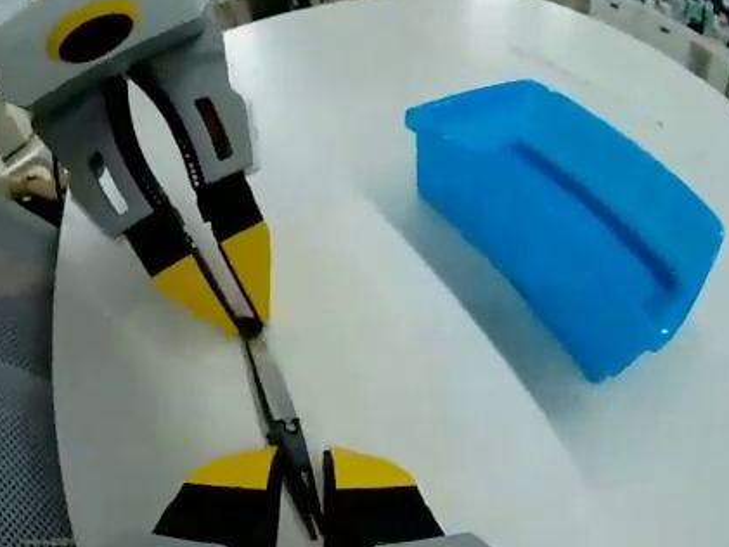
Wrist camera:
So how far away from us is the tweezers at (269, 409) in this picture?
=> 14.0 cm
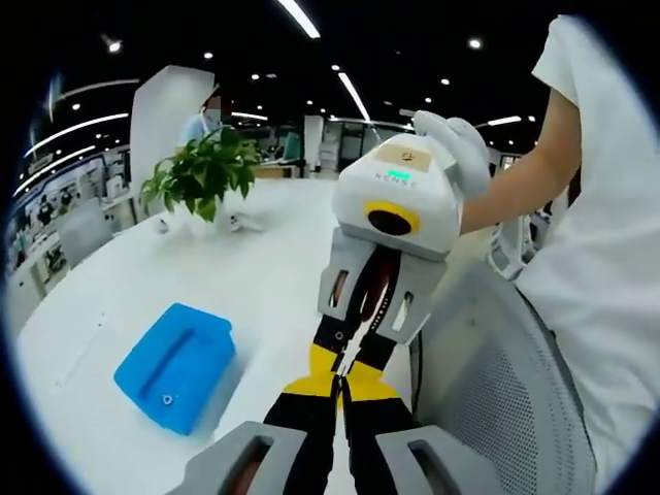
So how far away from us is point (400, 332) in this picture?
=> 13.2 cm
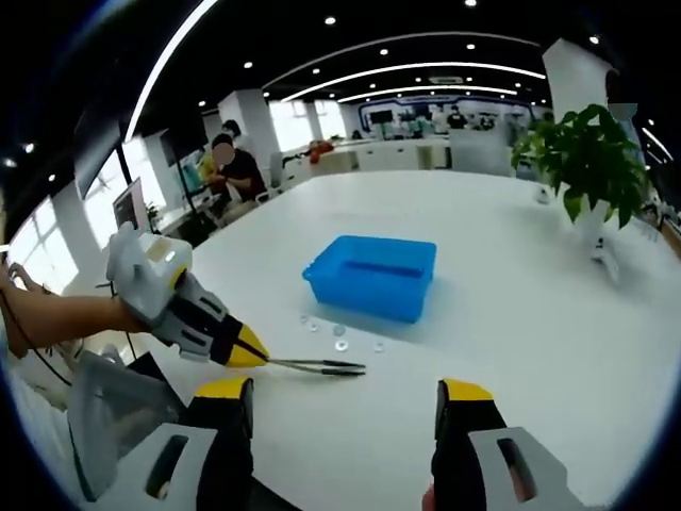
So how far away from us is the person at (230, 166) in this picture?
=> 169.3 cm
